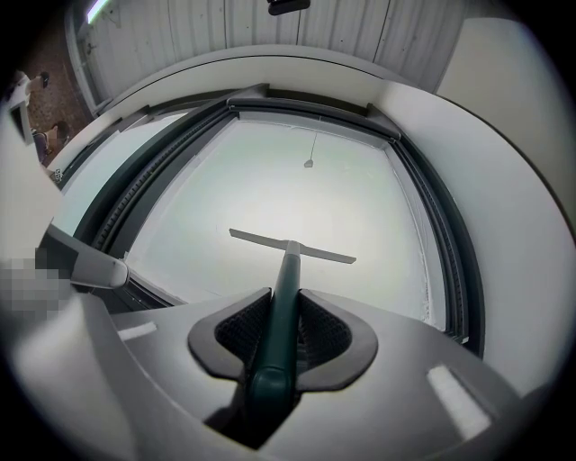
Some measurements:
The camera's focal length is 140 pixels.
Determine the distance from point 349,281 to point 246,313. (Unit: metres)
0.226 m
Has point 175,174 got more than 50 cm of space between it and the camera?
no
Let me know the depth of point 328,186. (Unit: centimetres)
35.3 cm
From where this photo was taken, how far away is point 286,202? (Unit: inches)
12.3 in
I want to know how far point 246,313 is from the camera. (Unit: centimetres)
6.5 cm
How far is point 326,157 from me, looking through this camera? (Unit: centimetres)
43.0 cm
